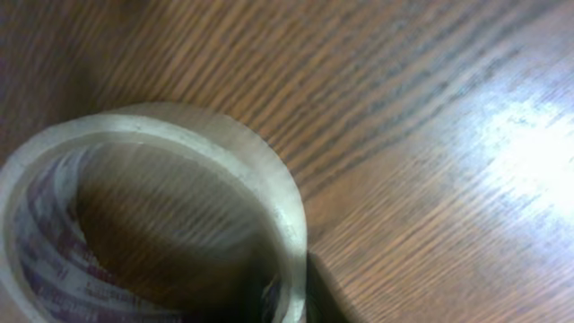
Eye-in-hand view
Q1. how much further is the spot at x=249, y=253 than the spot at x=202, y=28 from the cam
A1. roughly 2.2 centimetres

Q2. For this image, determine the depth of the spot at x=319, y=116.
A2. roughly 8.9 centimetres

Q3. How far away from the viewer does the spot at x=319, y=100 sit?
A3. roughly 8.7 centimetres

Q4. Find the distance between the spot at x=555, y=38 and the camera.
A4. roughly 7.7 centimetres

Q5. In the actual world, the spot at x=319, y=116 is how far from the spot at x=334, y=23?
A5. roughly 2.6 centimetres

